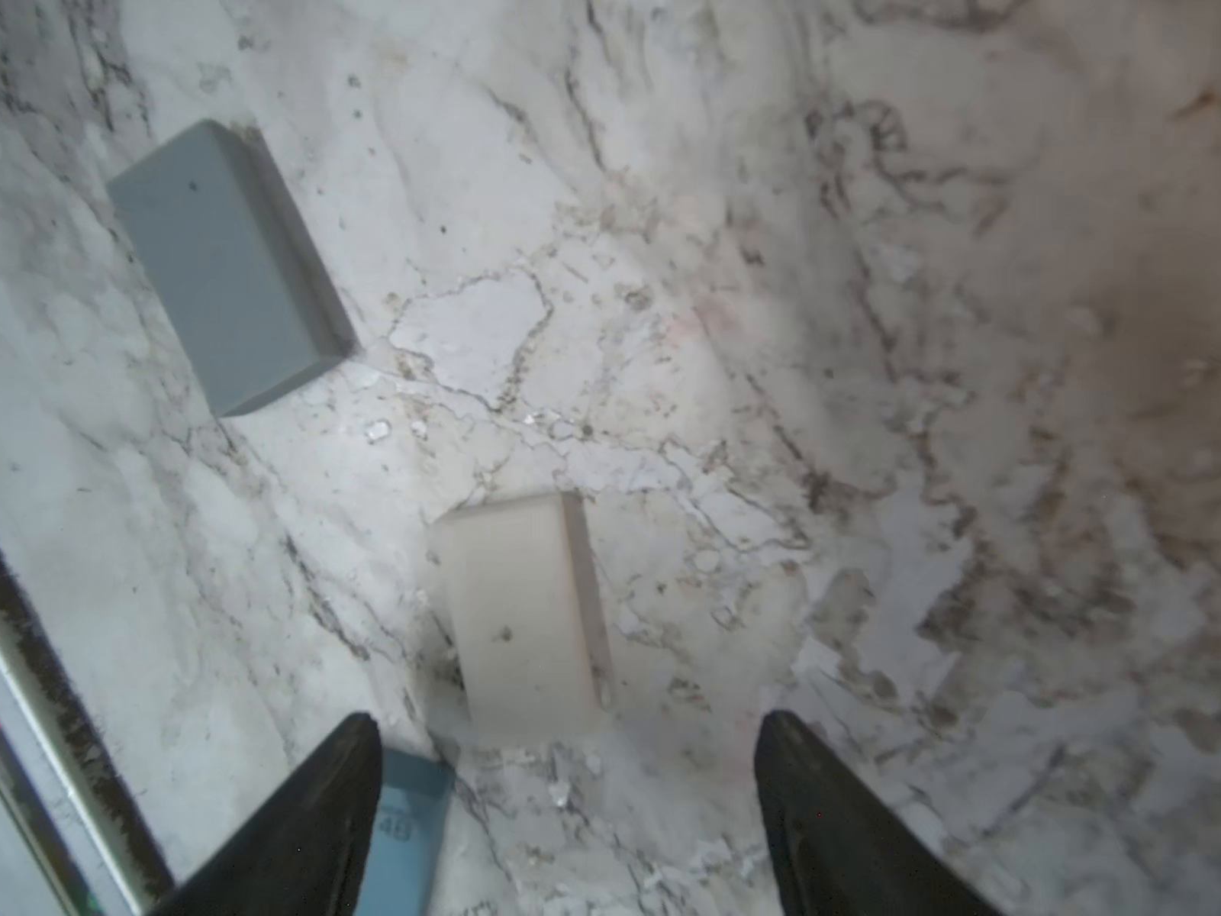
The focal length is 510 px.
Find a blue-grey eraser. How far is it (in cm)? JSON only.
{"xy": [233, 269], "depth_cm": 9.4}
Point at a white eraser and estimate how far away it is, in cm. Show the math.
Pixel: (523, 631)
Edges: (454, 633), (597, 608)
Apparent size = sqrt((597 - 454)^2 + (633 - 608)^2) = 145 px
True size: about 2.9 cm
Depth = focal length * true size / apparent size = 510 * 2.9 / 145 = 10.2 cm
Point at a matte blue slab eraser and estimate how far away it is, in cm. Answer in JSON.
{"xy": [396, 885], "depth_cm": 10.8}
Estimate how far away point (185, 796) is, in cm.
12.2
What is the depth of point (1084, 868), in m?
0.104
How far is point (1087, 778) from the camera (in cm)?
10.2
